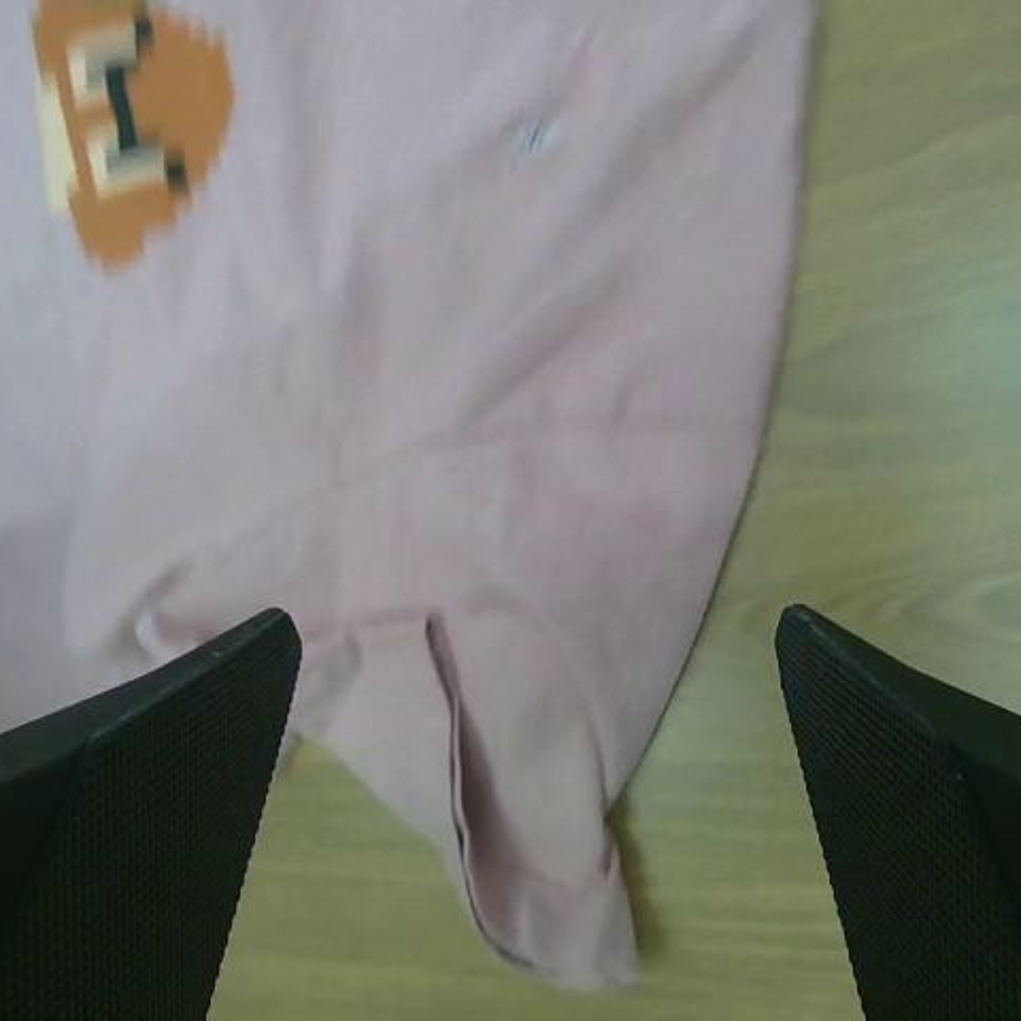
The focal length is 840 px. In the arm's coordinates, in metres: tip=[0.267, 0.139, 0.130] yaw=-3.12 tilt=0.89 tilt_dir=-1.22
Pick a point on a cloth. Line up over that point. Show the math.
Cloth: at (349, 313)
Where the gripper would land: (685, 563)
Error right in the picture ≈ -0.118 m
Error up in the picture ≈ 0.085 m
Picture right, in the arm's axes = (cos(yaw), sin(yaw)) = (cos(-3.12), sin(-3.12)) = (-1.000, -0.022)
Picture up, in the arm's axes = (-sin(yaw), cos(yaw)) = (0.022, -1.000)
Move = error right · picture right + error up · picture up = -0.118 · (-1.000, -0.022) + 0.085 · (0.022, -1.000) = (0.120, -0.082) m
Target = tip + move = (0.267, 0.139) + (0.120, -0.082) = (0.387, 0.057) m
Length of the move = √(0.120² + (-0.082)²) = 0.145 m
Already lined up (within 0.02 m)? 0.145 ≥ 0.02, so no
